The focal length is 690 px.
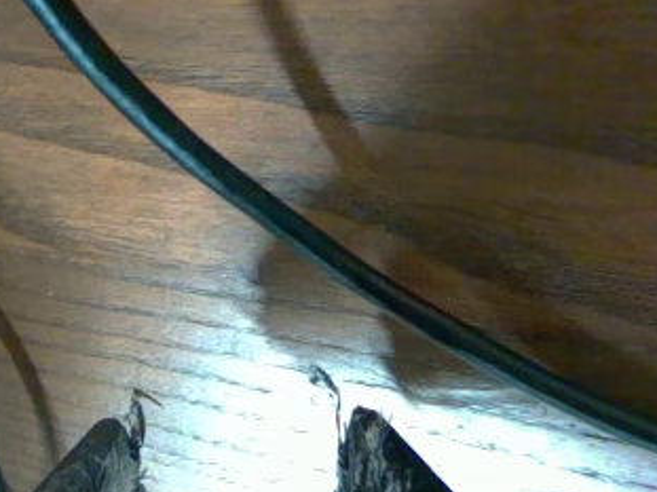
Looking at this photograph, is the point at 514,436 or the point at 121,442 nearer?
the point at 121,442

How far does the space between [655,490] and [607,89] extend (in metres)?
0.056

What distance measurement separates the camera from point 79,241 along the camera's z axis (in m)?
0.125

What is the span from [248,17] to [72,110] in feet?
0.125

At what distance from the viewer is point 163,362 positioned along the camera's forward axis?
12.5 cm

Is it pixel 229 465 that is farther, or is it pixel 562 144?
pixel 229 465

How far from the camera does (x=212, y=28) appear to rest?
4.23 inches

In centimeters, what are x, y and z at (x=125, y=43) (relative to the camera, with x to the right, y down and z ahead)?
(-3.5, -3.5, 11.3)

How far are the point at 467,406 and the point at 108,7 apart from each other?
87mm

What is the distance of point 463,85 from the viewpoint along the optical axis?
0.323 feet

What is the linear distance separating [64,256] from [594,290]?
9.1 cm

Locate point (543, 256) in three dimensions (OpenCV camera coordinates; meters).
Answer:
(0.029, 0.001, 0.101)

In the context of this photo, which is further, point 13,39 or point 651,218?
point 13,39

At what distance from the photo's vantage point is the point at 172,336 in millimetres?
123

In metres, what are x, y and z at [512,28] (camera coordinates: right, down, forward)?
(0.024, -0.029, 0.095)

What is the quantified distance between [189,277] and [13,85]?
0.165 feet

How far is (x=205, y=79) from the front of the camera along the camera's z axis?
0.110 meters

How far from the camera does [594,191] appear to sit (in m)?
0.097

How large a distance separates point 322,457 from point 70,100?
0.254ft

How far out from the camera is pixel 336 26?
0.102 m

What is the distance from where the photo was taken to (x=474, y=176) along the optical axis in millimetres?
101
